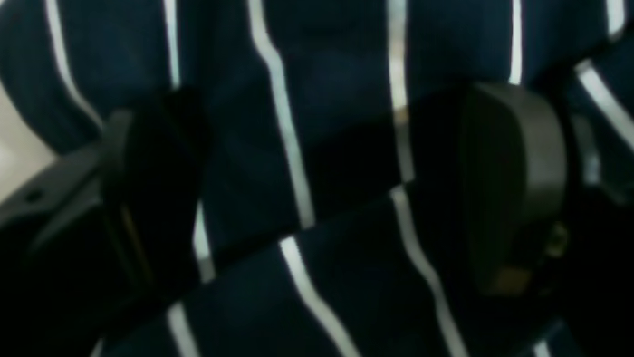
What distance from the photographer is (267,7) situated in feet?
0.333

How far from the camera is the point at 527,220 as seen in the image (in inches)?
3.02

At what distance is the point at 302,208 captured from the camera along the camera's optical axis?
113 mm

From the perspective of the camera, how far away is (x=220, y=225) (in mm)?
116

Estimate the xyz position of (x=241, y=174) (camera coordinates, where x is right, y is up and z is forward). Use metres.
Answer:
(-0.017, 0.001, 0.111)

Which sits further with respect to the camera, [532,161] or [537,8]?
[537,8]

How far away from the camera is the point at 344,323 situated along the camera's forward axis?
117 mm

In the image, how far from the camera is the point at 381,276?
0.367ft

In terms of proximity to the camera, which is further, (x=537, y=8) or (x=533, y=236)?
(x=537, y=8)

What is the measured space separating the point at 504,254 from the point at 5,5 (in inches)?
5.10

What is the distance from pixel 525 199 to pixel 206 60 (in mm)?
71

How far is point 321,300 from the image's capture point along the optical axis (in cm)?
11.4

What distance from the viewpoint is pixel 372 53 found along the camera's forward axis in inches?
3.99

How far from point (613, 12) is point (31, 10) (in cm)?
14.3

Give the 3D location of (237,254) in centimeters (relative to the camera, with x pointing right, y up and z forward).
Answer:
(-1.8, -1.7, 11.7)

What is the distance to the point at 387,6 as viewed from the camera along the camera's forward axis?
0.107 meters

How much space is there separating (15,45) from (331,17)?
8.0 cm

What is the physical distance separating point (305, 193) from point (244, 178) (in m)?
0.014

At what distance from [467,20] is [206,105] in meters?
0.063

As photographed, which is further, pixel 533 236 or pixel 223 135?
pixel 223 135

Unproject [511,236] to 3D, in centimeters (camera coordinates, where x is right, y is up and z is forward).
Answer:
(3.2, -1.0, 8.0)
